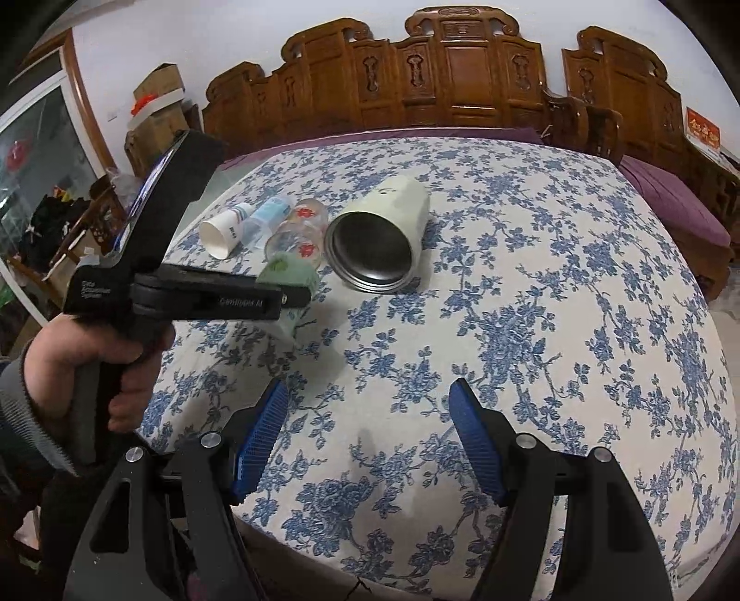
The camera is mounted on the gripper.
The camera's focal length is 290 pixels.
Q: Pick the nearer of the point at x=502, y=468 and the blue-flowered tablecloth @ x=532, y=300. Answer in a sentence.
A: Of the point at x=502, y=468 and the blue-flowered tablecloth @ x=532, y=300, the one in front from the camera's view is the point at x=502, y=468.
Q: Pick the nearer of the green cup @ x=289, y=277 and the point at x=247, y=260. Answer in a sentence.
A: Of the green cup @ x=289, y=277 and the point at x=247, y=260, the one in front from the camera's view is the green cup @ x=289, y=277.
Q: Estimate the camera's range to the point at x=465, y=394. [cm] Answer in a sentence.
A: Seen from the camera, the point at x=465, y=394 lies at a depth of 11.0 centimeters.
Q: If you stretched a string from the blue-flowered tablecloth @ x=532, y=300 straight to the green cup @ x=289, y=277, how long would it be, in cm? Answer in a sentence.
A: The real-world distance between the blue-flowered tablecloth @ x=532, y=300 and the green cup @ x=289, y=277 is approximately 22.3 centimeters.
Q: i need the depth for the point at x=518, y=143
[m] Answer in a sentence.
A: The distance from the camera to the point at x=518, y=143 is 0.536 meters.
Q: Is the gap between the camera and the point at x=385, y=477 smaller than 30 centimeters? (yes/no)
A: yes
